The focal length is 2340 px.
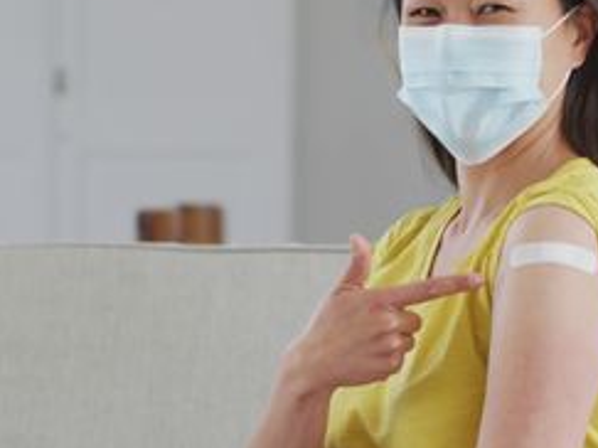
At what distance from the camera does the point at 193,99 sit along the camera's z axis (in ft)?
23.8

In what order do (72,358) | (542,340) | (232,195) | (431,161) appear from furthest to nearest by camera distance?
1. (232,195)
2. (72,358)
3. (431,161)
4. (542,340)

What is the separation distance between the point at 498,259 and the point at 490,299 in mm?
26

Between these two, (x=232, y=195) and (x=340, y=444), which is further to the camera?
(x=232, y=195)

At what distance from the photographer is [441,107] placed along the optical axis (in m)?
1.60

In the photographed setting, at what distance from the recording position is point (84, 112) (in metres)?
7.28

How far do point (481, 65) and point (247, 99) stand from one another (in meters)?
5.70

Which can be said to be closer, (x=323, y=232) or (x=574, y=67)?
(x=574, y=67)

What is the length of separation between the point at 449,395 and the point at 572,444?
0.13 metres

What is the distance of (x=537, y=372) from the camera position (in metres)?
1.40

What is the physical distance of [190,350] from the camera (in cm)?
241

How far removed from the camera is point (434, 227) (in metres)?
1.67

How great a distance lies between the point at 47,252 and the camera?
248 cm

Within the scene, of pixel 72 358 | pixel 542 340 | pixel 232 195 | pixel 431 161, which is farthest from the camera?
pixel 232 195

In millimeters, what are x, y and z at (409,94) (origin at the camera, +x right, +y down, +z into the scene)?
(77, -90, 1624)

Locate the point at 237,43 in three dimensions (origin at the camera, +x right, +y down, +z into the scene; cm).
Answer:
(-19, -56, 722)

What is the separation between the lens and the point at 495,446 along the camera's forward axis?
1.40 meters

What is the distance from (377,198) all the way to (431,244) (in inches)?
237

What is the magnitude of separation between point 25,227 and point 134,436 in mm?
4951

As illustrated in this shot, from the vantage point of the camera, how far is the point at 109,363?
95.4 inches

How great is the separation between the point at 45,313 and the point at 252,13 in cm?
483

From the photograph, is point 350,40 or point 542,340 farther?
point 350,40

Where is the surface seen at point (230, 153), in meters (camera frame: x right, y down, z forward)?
(-0.21, -0.22, 7.22)
